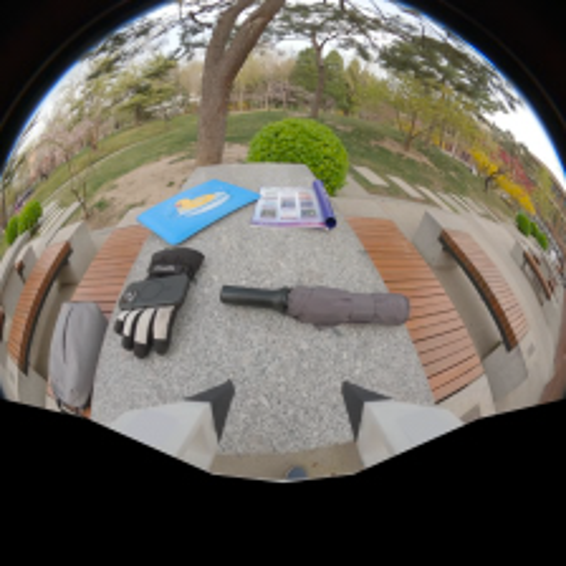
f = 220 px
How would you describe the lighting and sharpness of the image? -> It is evenly lit by daylight, but the picture is low in resolution and a little soft.
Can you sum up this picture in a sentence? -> A gripper is held over a stone table in a park, with a glove, a folded umbrella, a blue folder and a magazine on it.
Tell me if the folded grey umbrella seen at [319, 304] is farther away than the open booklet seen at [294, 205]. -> no
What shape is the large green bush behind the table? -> Rounded, like a dome
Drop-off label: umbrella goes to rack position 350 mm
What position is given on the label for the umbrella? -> 350 mm
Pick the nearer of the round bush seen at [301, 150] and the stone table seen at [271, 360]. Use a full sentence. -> Of the round bush seen at [301, 150] and the stone table seen at [271, 360], the one in front from the camera's view is the stone table.
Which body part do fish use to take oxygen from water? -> Most fish use their gills to take oxygen from water.
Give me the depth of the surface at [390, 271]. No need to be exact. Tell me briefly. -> The camera depth at the surface at [390, 271] is 102 centimetres.
